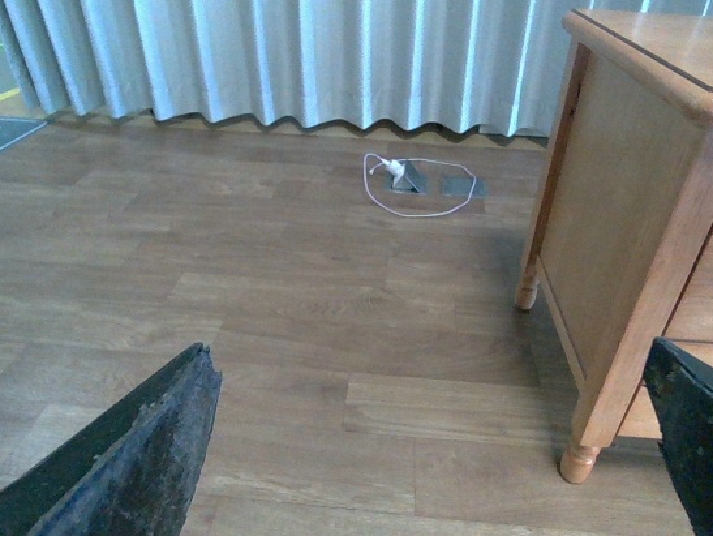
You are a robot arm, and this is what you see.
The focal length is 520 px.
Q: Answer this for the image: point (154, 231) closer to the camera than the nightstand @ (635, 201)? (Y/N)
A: N
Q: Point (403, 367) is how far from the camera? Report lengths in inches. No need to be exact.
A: About 35 in from the camera.
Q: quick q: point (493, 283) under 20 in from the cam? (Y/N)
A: N
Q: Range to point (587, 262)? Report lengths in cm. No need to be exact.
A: I'd estimate 69 cm.
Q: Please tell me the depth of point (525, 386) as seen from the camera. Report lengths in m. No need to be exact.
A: I'd estimate 0.84 m.
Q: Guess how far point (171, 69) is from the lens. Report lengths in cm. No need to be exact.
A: Approximately 178 cm.
